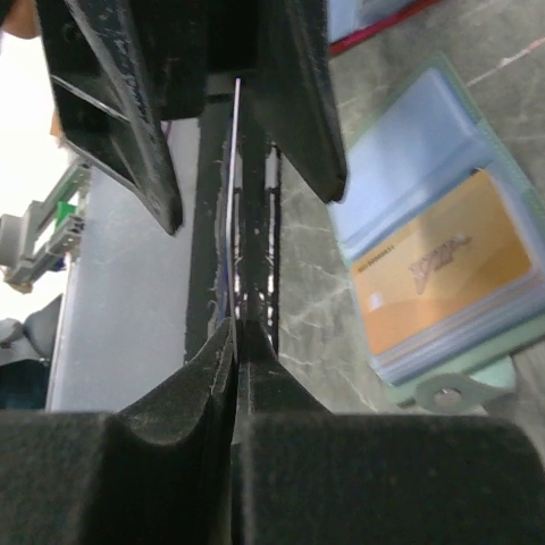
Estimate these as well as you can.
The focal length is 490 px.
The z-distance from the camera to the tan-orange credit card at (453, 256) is 215 mm.
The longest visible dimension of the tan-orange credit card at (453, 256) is 83 mm.
